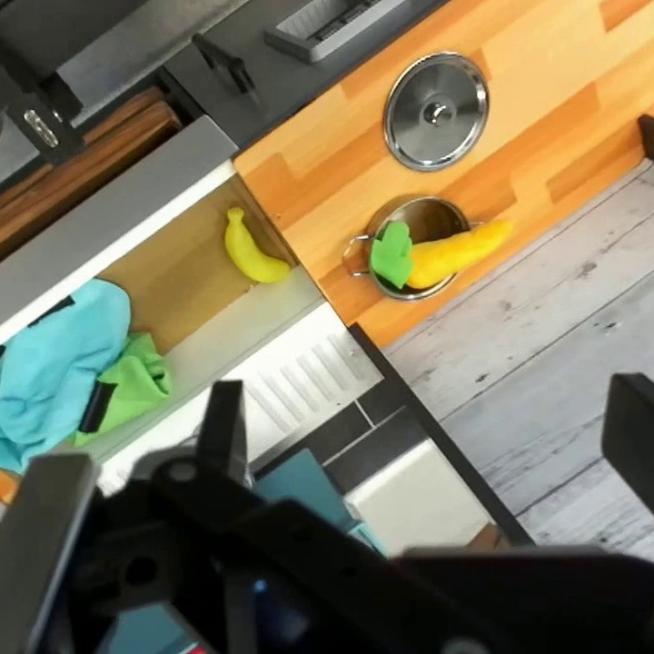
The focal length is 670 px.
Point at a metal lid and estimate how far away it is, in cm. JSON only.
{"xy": [435, 111], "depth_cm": 57.3}
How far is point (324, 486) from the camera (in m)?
0.662
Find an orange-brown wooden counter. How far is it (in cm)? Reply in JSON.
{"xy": [551, 82], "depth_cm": 59.9}
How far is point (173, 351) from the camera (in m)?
0.721
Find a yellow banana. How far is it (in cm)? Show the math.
Location: (254, 249)
Edges: (226, 222), (277, 282)
Size in pixels = sqrt((277 - 226)**2 + (282 - 222)**2) = 79 px
Physical size ~ 8.2 cm
Depth = focal length * physical size / size in pixels = 670 * 8.2 / 79 = 69.5 cm
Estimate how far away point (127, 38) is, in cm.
97.3
